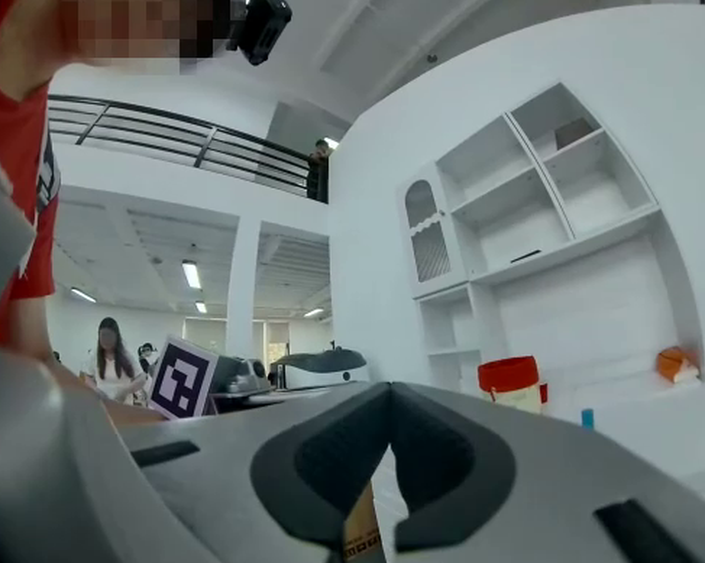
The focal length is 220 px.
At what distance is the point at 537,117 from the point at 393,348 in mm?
1464

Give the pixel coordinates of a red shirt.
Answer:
[26,128]

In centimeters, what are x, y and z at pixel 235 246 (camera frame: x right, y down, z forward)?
(-104.1, -29.4, 186.7)

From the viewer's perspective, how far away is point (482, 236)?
90.3cm

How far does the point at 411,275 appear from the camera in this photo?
0.972 meters

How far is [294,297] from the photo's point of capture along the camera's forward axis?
196.33 inches

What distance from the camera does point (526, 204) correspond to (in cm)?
71.8

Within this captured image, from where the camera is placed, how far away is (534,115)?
1.818 feet

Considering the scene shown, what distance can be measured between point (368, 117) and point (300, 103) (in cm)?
143.4

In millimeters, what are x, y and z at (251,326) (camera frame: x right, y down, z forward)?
(-836, 367, 1764)

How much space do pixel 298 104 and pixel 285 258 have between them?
7.603 feet

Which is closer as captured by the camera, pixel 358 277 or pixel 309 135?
pixel 358 277

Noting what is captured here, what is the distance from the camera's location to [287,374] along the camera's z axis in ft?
4.133

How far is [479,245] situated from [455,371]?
0.611m

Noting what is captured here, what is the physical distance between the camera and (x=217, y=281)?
3.854m

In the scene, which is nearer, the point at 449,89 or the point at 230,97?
the point at 449,89

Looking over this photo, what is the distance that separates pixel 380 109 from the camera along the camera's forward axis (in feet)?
6.239
